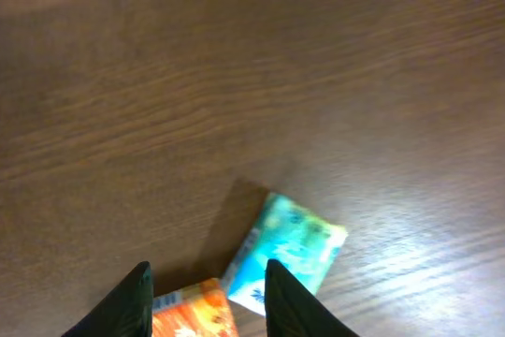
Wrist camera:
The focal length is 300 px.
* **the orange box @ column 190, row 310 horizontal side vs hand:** left
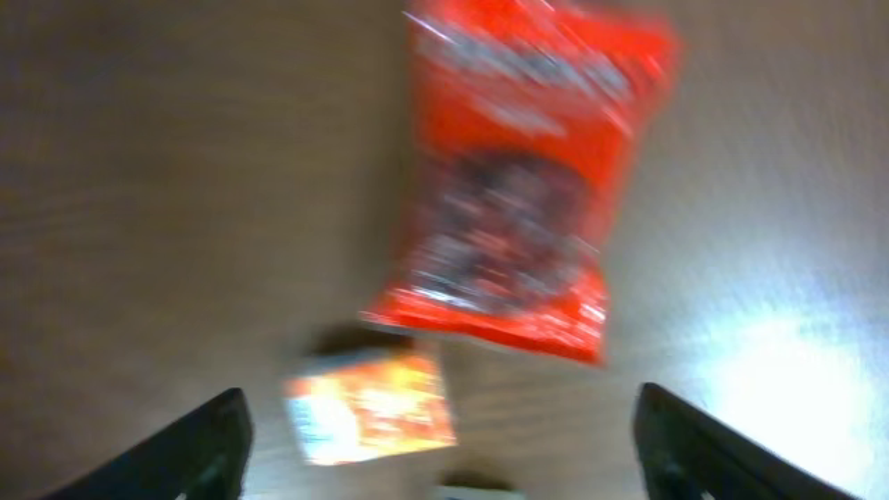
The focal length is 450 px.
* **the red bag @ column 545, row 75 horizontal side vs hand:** right
